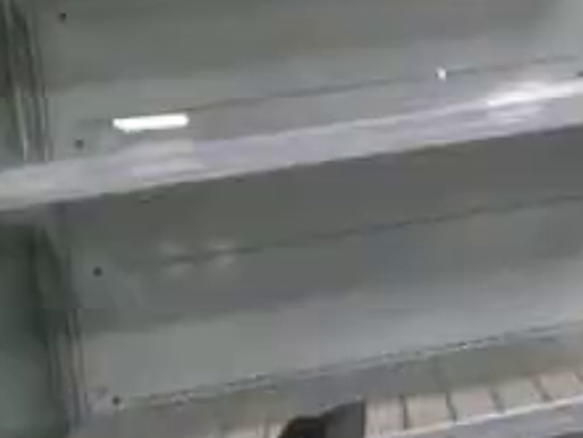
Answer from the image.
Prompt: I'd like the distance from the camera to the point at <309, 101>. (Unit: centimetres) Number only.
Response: 140

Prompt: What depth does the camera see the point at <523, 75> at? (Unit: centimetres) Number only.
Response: 138

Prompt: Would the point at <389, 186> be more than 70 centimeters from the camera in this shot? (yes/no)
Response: Yes

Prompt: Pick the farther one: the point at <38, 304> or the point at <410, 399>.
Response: point at <38, 304>

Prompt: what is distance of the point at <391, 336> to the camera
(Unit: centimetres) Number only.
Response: 139

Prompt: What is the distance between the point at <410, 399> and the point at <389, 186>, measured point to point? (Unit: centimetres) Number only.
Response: 36

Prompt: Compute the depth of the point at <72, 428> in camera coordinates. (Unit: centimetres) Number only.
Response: 138

